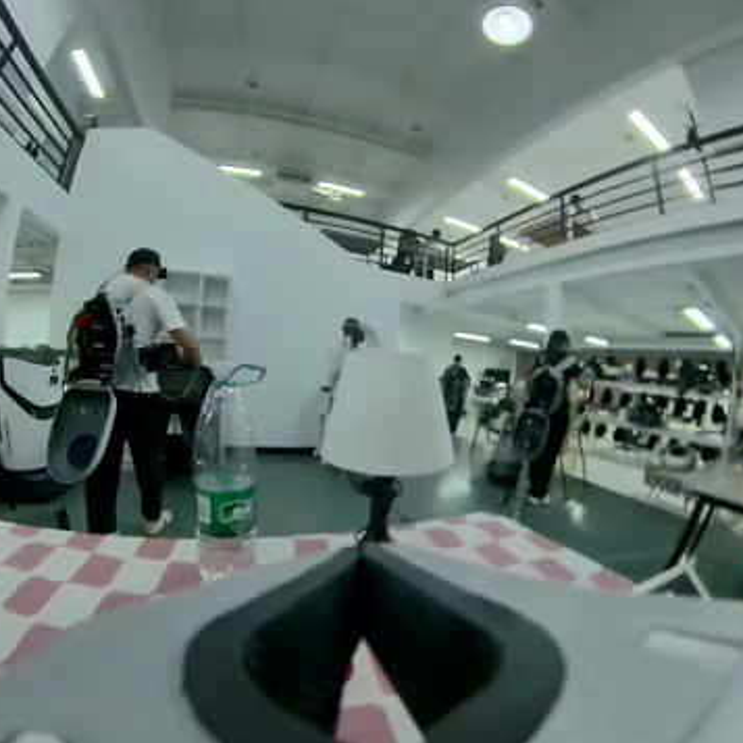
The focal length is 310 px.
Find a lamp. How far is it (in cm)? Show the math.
Pixel: (386, 429)
Edges: (323, 444), (452, 444)
Apparent size = 452 - 323 = 129 px
Physical size ≈ 18.6 cm
Distance = focal length × physical size / apparent size = 310 × 18.6 / 129 = 44.7 cm
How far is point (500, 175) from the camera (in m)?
4.640
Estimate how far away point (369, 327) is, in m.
3.296
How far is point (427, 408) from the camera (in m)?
0.425
